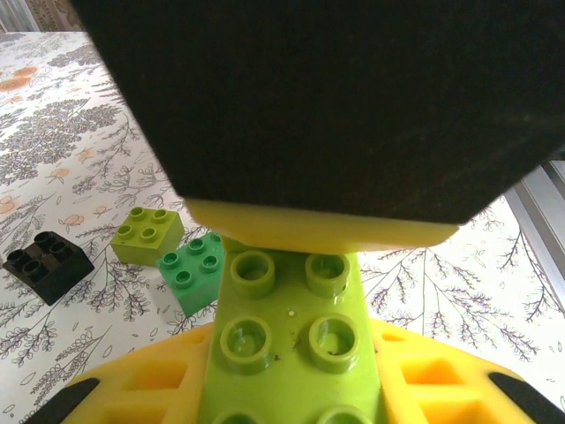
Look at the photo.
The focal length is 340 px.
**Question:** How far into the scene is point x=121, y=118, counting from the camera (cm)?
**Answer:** Approximately 35.4 cm

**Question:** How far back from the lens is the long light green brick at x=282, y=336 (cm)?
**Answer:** Approximately 6.6 cm

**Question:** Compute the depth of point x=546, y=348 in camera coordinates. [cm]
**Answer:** Approximately 16.6 cm

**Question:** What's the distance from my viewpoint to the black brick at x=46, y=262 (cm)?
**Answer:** Approximately 19.5 cm

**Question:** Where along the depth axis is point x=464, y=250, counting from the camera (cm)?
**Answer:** Approximately 21.2 cm

